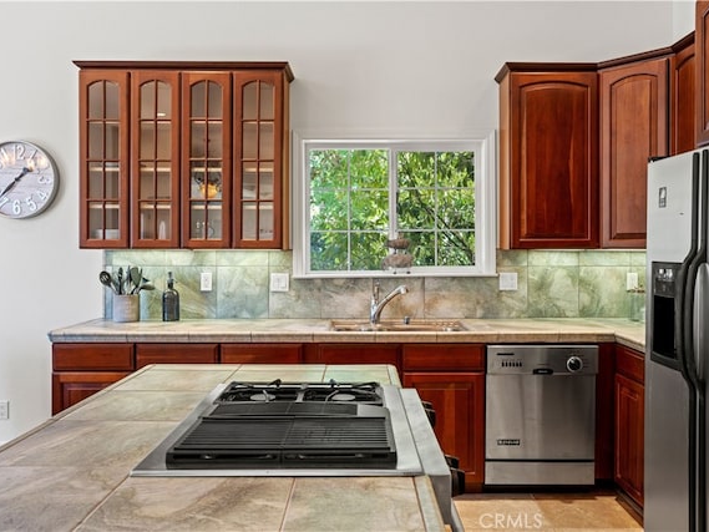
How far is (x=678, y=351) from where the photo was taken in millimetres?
2028

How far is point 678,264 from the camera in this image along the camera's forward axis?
209cm

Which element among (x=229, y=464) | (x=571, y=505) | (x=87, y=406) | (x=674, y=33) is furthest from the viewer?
(x=674, y=33)

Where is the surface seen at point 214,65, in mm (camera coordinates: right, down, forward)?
(-795, -1143, 3508)

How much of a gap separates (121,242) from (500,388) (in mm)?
2259

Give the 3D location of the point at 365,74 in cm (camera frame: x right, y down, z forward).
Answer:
(7, -120, 385)

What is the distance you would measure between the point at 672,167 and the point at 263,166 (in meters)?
2.18

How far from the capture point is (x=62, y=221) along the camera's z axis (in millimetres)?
3864

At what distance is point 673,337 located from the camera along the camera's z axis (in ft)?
7.27

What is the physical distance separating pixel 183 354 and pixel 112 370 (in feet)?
1.25

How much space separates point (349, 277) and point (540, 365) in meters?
1.29

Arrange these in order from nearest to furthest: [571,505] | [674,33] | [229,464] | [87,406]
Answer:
[229,464], [87,406], [571,505], [674,33]

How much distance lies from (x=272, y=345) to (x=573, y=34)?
105 inches

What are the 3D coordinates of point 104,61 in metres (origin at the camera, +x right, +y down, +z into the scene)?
(-1.43, -1.17, 3.53)

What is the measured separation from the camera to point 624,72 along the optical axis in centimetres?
336

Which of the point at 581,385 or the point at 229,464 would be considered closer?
the point at 229,464

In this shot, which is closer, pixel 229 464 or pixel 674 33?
pixel 229 464

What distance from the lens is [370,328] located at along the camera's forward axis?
3626 millimetres

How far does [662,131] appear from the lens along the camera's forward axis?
3261 millimetres

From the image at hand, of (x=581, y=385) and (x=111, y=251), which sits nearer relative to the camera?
(x=581, y=385)

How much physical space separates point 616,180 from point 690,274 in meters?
1.57

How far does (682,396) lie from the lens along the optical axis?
2.09m

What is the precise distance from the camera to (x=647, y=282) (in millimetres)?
2354
